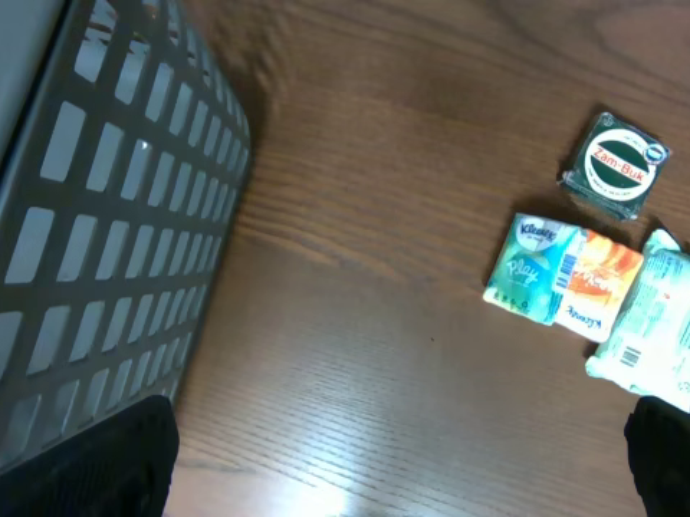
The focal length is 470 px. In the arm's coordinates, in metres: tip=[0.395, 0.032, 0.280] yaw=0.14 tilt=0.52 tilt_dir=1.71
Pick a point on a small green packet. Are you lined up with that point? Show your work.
Small green packet: pixel (621, 157)
Spot straight below the gripper: (395, 323)
Gap right in the image ≈ 0.173 m
Gap up in the image ≈ 0.130 m
Image right, in the arm's axes = (cos(yaw), sin(yaw)) = (cos(0.14), sin(0.14)) = (0.990, 0.140)
Image up, in the arm's axes = (-sin(yaw), cos(yaw)) = (-0.140, 0.990)
Move = gap right × image right + gap up × image up = 0.173 × (0.990, 0.140) + 0.130 × (-0.140, 0.990) = (0.153, 0.153) m
Target = tip + move = (0.395, 0.032) + (0.153, 0.153) = (0.548, 0.185) m
Length of the move = √(0.153² + 0.153²) = 0.216 m
Lined up (within 0.02 m)? 0.216 ≥ 0.02, so no
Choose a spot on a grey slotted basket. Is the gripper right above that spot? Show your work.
Grey slotted basket: pixel (69, 306)
Spot straight below the gripper: (395, 323)
Gap right in the image ≈ -0.133 m
Gap up in the image ≈ 0.019 m
Image right, in the arm's axes = (cos(yaw), sin(yaw)) = (cos(0.14), sin(0.14)) = (0.990, 0.140)
Image up, in the arm's axes = (-sin(yaw), cos(yaw)) = (-0.140, 0.990)
Move = gap right × image right + gap up × image up = -0.133 × (0.990, 0.140) + 0.019 × (-0.140, 0.990) = (-0.134, 0.000) m
Target = tip + move = (0.395, 0.032) + (-0.134, 0.000) = (0.261, 0.032) m
Length of the move = √((-0.134)² + 0.000²) = 0.134 m
Lined up (within 0.02 m)? 0.134 ≥ 0.02, so no
